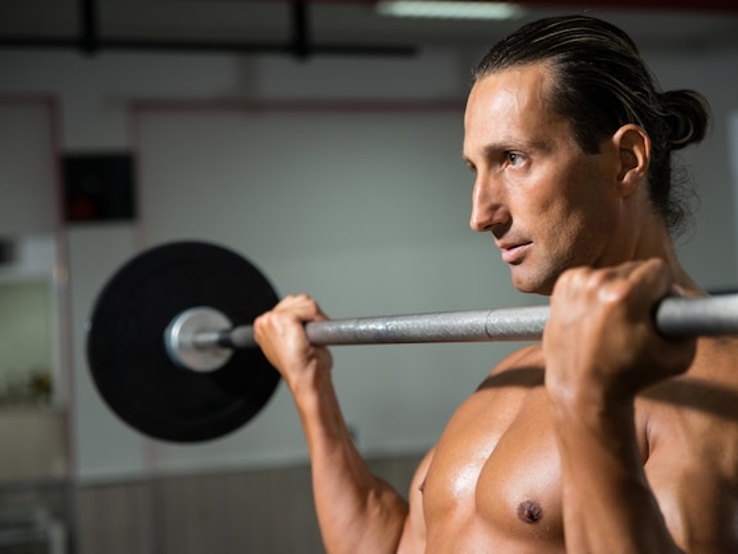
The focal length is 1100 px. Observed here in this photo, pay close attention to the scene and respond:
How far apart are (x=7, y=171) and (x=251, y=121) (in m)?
1.22

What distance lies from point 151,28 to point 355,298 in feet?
5.60

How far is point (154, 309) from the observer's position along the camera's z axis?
2236 millimetres

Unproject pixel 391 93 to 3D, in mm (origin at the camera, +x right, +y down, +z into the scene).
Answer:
(121, -983, 5909)

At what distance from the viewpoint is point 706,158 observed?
242 inches

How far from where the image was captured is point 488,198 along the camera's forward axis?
138 cm

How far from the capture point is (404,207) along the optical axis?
592 cm

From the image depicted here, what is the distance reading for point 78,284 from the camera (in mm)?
5352

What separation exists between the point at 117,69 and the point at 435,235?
185 centimetres

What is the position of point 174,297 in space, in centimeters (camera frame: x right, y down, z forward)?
(-39, 4, 224)

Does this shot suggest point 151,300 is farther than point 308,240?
No

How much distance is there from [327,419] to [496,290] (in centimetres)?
415

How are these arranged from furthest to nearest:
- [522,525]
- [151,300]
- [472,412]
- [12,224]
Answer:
[12,224], [151,300], [472,412], [522,525]

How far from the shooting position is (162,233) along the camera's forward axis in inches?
217

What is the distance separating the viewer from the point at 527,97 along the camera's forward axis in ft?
4.56

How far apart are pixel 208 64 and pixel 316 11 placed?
622mm

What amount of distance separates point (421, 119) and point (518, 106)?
464cm

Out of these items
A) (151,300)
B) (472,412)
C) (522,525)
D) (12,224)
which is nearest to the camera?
(522,525)

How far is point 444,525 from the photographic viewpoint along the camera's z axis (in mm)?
1598

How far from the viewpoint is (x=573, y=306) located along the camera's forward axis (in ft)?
3.30

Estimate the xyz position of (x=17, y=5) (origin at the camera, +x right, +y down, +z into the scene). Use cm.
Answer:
(-170, -131, 536)

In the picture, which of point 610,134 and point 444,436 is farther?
point 444,436

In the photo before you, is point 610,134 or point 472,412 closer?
point 610,134
